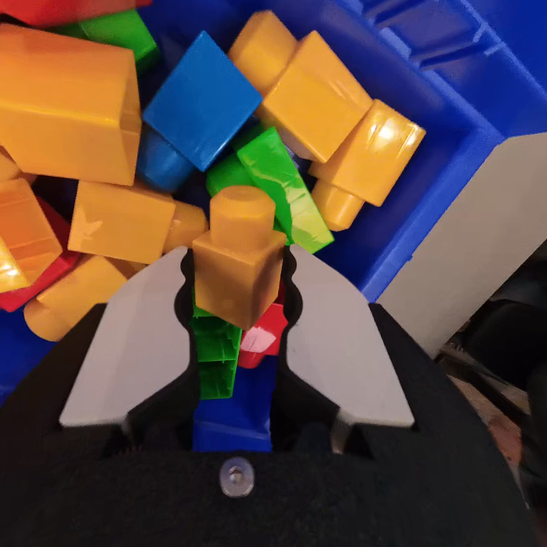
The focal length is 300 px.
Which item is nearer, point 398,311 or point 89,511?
point 89,511

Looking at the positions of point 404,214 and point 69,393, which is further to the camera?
point 404,214

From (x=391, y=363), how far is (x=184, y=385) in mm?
50

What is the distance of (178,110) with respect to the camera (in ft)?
0.36

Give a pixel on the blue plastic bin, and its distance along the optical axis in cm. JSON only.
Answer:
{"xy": [454, 42], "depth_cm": 9.5}

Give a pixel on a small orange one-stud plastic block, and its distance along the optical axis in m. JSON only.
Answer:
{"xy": [238, 280], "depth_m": 0.124}

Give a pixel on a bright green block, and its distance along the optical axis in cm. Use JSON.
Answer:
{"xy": [282, 184], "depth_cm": 13.3}

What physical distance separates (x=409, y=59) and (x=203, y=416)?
0.19 m

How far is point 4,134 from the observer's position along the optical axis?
8.1cm

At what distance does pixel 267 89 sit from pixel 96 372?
0.12 m

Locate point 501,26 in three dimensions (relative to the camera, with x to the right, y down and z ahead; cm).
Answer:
(5.9, -6.6, 8.5)

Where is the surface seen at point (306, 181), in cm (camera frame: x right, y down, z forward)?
(1.7, -5.3, 17.1)

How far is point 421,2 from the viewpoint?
0.277ft

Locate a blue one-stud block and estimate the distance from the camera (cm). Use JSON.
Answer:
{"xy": [200, 100], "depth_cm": 11.0}

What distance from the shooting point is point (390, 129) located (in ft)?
0.45

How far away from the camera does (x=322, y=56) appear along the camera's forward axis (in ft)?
0.38

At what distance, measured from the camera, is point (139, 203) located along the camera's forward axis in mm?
119

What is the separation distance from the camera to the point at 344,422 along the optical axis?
0.06 m

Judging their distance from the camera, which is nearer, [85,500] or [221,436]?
[85,500]

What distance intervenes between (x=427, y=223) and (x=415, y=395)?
9.9 centimetres

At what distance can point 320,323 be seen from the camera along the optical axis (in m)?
0.09
